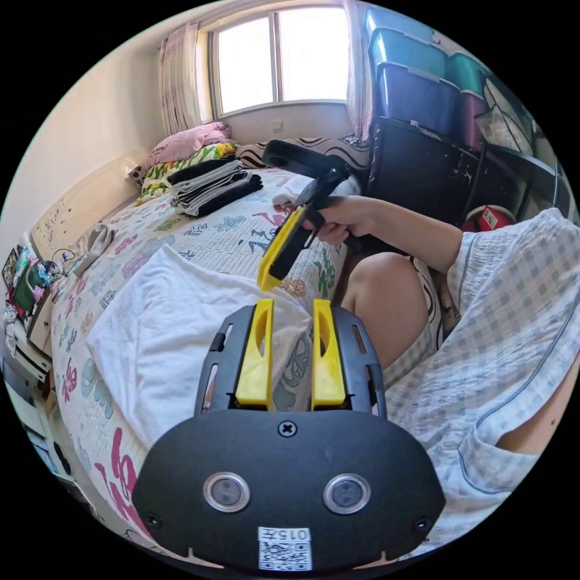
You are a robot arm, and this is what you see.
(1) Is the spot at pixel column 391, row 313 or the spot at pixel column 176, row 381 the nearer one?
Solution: the spot at pixel column 176, row 381
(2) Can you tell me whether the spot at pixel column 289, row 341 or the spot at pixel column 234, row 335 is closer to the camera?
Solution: the spot at pixel column 234, row 335
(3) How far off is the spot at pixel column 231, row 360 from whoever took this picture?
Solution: 2.9 inches
